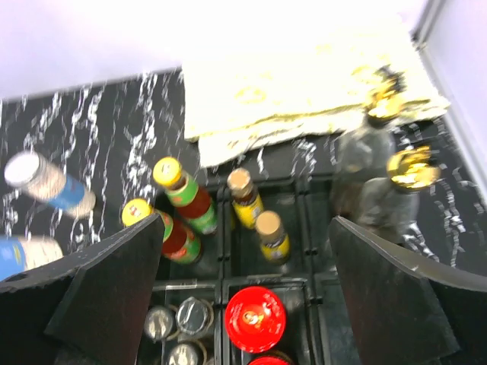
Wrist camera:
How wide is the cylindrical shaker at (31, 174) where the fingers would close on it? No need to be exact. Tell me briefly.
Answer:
Probably around 6 centimetres.
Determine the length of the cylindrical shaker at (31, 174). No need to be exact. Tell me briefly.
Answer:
Probably 16 centimetres.
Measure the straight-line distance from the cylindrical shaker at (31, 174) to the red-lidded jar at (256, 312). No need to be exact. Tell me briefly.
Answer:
I'd say 39 centimetres.
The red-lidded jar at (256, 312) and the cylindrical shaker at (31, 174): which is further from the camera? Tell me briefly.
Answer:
Probably the cylindrical shaker.
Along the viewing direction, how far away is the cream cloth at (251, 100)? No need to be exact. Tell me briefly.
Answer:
Close to 60 centimetres.
